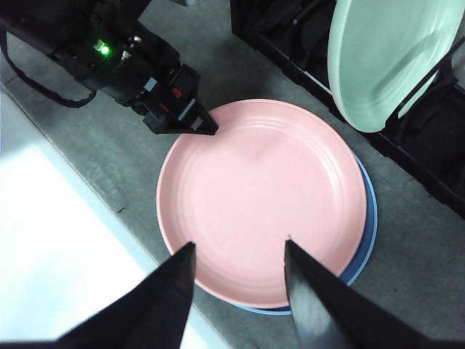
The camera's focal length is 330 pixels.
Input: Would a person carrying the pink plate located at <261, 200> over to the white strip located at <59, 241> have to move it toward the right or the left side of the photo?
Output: left
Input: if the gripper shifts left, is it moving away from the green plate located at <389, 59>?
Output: yes
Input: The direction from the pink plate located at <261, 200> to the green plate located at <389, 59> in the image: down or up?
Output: up
